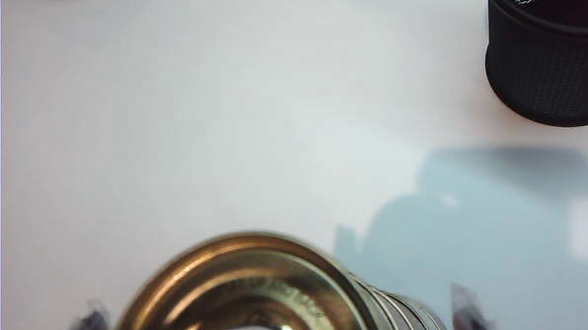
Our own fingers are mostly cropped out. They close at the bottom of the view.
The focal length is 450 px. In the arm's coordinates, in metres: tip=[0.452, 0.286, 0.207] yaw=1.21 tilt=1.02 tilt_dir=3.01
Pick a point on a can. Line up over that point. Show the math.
Can: pixel (251, 305)
Going straight down, the gripper lands at: (279, 316)
Offset right in the image ≈ 0.002 m
Offset up in the image ≈ 0.001 m
Image right, in the arm's axes = (cos(yaw), sin(yaw)) = (cos(1.21), sin(1.21)) = (0.353, 0.936)
Image up, in the arm's axes = (-sin(yaw), cos(yaw)) = (-0.936, 0.353)
Move = offset right · image right + offset up · image up = 0.002 · (0.353, 0.936) + 0.001 · (-0.936, 0.353) = (0.000, 0.002) m
Target = tip + move = (0.452, 0.286) + (0.000, 0.002) = (0.452, 0.288) m
Length of the move = √(0.000² + 0.002²) = 0.002 m
Lined up before moving (within 0.02 m)? 0.002 < 0.02, so yes
